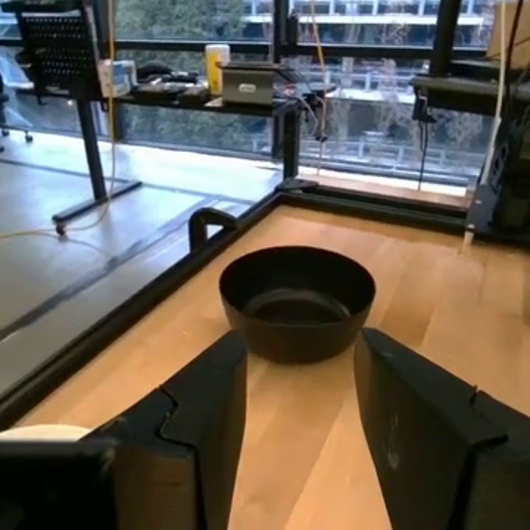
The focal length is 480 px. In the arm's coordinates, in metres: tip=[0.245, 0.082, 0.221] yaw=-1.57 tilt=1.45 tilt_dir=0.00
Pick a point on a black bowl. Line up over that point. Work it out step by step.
Black bowl: pixel (299, 301)
Going straight down, the gripper lands: below the image
Error right in the image ≈ 0.034 m
Error up in the image ≈ 0.386 m
Image right, in the arm's axes = (cos(yaw), sin(yaw)) = (cos(-1.57), sin(-1.57)) = (0.001, -1.000)
Image up, in the arm's axes = (-sin(yaw), cos(yaw)) = (1.000, 0.001)
Move = error right · image right + error up · image up = 0.034 · (0.001, -1.000) + 0.386 · (1.000, 0.001) = (0.386, -0.034) m
Target = tip + move = (0.245, 0.082) + (0.386, -0.034) = (0.631, 0.048) m
Distance to move = √(0.386² + (-0.034)²) = 0.387 m
Lined up to begin with (within 0.02 m)? 0.387 ≥ 0.02, so no
